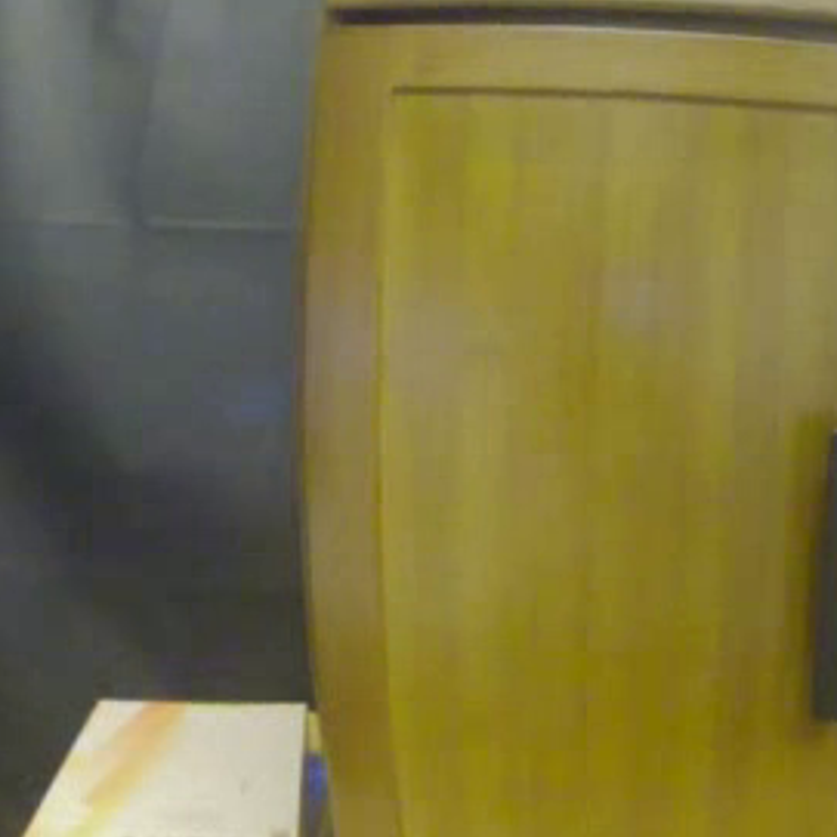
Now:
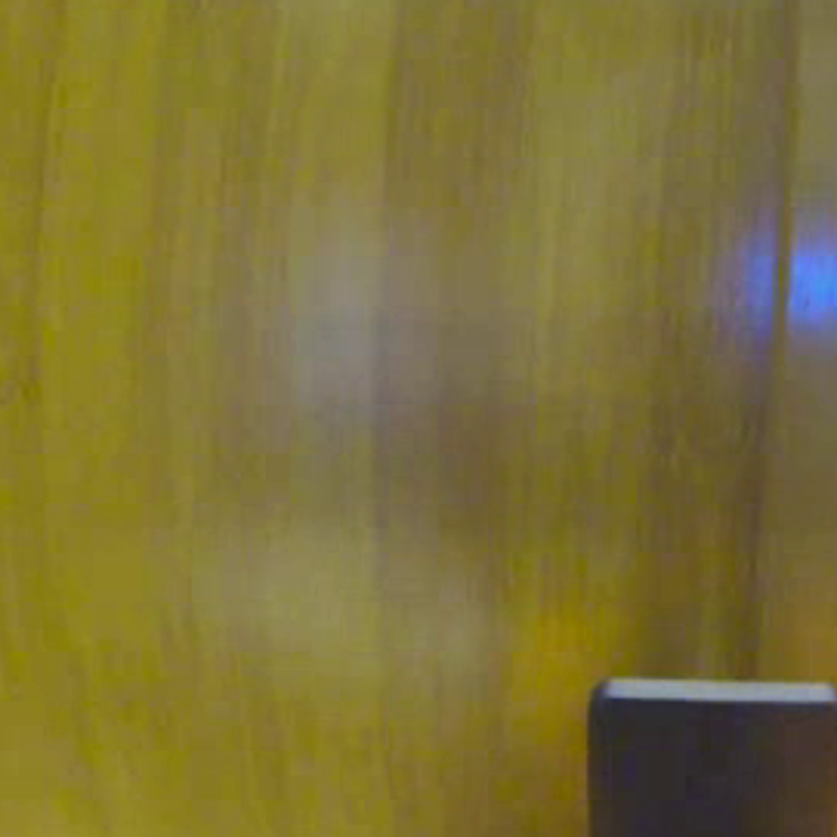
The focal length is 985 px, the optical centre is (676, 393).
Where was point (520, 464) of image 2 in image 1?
[787, 396]
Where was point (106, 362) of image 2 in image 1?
[619, 358]
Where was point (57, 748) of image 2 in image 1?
[560, 533]
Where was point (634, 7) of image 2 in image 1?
[829, 229]
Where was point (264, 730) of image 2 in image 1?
[672, 511]
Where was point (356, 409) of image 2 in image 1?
[727, 376]
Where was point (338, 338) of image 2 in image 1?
[720, 350]
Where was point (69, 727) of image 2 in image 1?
[571, 521]
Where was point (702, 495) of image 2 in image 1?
out of view
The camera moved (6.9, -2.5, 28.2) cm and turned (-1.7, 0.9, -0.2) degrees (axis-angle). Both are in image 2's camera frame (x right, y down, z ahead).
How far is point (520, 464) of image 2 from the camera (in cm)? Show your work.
Match in image 1: (787, 396)
Lens distortion: too large to triangulate
Estimated depth ≈ 16.1 cm
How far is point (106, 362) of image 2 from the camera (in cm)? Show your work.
Match in image 1: (619, 358)
Lens distortion: too large to triangulate
Estimated depth ≈ 15.5 cm
